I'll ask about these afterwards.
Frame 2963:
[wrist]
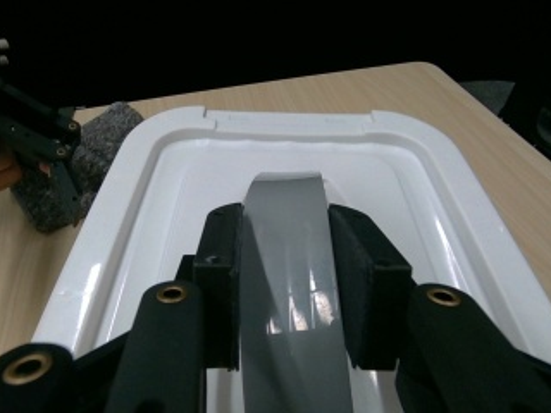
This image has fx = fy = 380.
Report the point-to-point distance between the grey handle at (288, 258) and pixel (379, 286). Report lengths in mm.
23 mm
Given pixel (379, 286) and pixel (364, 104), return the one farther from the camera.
Pixel (364, 104)
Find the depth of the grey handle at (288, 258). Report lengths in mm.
88 mm
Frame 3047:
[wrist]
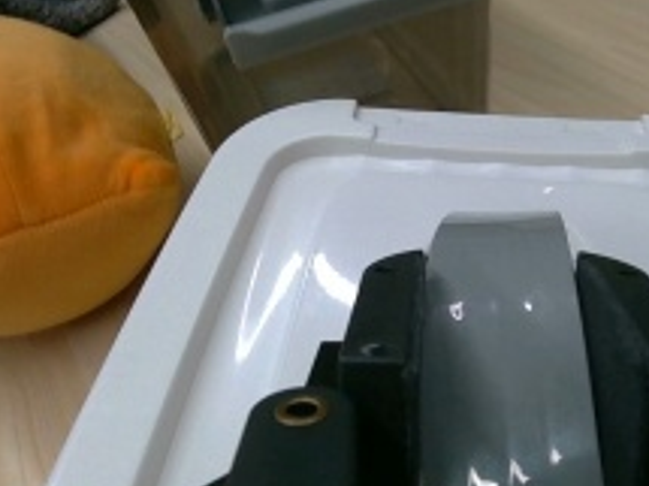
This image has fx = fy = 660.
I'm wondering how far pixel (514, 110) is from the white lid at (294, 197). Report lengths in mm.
194 mm
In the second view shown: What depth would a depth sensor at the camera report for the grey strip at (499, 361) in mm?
81 mm
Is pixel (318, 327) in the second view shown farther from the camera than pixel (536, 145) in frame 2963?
No
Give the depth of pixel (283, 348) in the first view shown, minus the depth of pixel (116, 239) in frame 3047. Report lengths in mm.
-177 mm
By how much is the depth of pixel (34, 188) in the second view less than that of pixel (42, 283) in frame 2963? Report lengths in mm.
62 mm
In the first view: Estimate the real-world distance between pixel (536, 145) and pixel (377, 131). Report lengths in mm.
1590 mm
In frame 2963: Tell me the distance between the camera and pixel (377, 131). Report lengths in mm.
204 mm
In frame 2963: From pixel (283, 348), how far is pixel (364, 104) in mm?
449 mm
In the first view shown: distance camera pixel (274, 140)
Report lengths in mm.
197 mm
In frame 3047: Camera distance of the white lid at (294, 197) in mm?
182 mm
